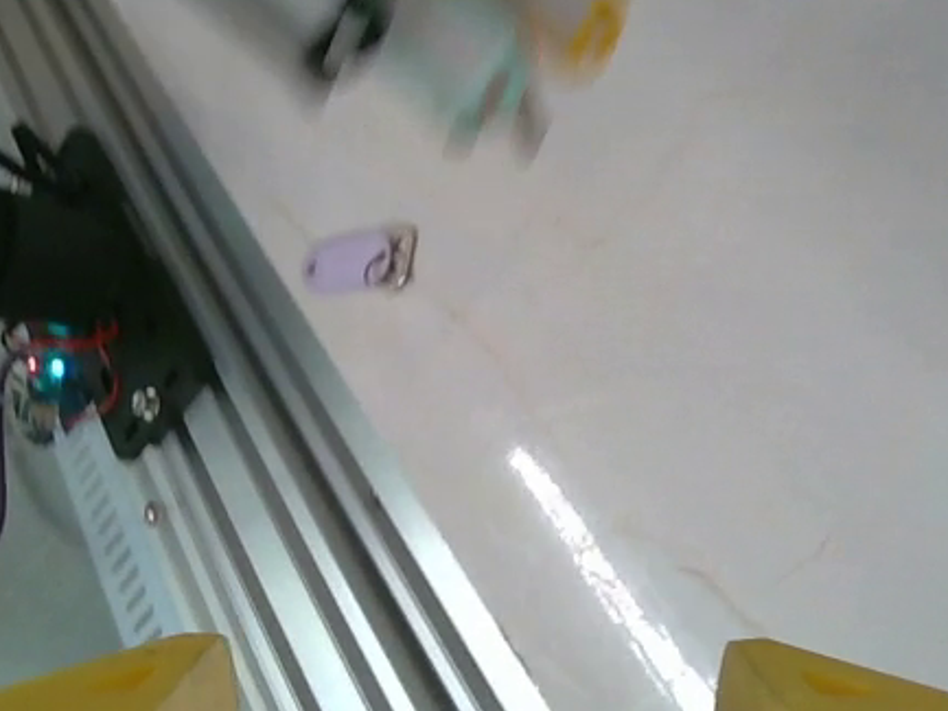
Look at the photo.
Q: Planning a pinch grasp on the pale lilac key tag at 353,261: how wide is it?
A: It's about 2.4 centimeters across.
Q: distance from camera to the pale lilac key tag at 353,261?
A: 34.4 centimeters from the camera.
